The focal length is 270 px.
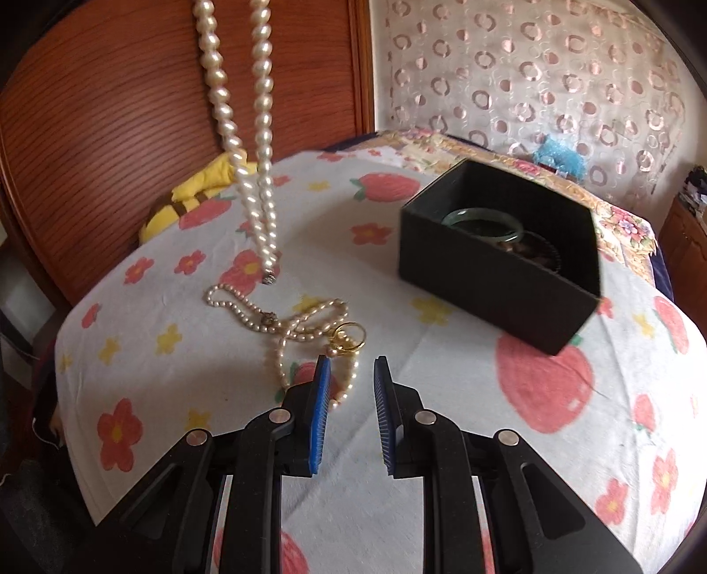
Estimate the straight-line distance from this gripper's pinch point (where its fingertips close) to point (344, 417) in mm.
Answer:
26

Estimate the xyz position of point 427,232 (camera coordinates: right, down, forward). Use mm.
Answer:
(43, -37, 149)

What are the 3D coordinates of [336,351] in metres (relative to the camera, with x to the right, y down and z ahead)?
(-0.010, 0.031, 0.157)

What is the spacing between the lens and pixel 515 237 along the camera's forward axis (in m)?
0.179

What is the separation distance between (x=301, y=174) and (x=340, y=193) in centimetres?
8.7

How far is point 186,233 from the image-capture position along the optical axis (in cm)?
26.6

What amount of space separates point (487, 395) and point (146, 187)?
902 millimetres

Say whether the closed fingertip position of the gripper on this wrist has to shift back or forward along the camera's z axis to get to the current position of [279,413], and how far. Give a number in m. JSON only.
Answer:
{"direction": "back", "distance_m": 0.052}

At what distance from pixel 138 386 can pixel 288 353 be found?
0.392ft

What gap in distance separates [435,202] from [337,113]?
1.119m

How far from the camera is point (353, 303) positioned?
18.1 cm

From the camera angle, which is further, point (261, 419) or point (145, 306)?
point (145, 306)

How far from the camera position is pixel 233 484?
0.162ft

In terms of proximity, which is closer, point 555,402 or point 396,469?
point 396,469

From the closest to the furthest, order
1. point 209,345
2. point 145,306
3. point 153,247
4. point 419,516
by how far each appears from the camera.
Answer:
point 419,516
point 209,345
point 145,306
point 153,247

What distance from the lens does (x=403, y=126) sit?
6.162 feet

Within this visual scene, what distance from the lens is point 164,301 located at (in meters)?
0.195

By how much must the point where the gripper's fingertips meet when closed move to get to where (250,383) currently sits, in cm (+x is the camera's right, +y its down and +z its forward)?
(-6.1, 1.3, 1.7)

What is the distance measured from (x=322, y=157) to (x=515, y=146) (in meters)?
1.832

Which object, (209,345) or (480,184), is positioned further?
(480,184)

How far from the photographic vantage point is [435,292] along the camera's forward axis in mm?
176

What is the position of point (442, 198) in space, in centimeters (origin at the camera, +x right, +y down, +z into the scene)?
(7.1, -7.8, 19.6)

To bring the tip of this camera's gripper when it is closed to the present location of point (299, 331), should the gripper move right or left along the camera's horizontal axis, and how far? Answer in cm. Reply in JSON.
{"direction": "left", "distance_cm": 3.4}

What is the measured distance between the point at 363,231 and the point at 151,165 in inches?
29.71

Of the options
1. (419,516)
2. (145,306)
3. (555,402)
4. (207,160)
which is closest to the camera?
(419,516)

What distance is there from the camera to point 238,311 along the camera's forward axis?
0.597ft

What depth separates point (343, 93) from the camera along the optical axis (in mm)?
967
